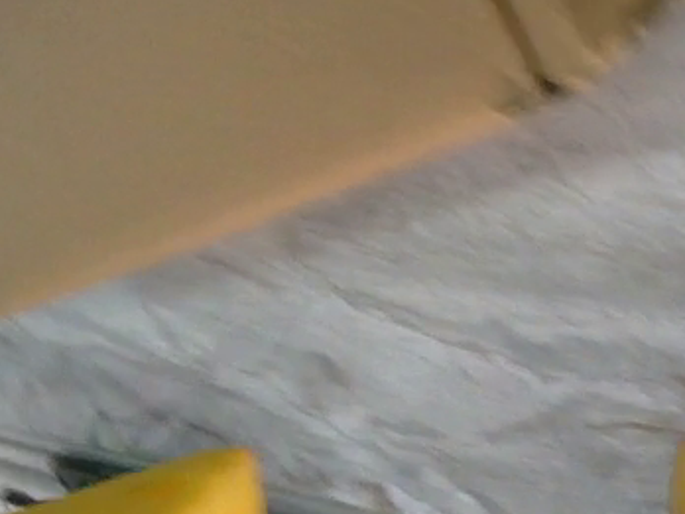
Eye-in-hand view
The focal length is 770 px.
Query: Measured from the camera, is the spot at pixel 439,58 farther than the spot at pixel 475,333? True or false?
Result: false
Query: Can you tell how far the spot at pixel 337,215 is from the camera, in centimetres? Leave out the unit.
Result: 25.0
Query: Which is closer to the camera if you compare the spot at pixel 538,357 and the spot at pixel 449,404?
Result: spot at pixel 538,357
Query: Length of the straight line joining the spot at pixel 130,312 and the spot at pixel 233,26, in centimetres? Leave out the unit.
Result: 25.7
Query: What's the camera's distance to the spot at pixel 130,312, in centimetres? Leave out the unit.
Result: 38.5
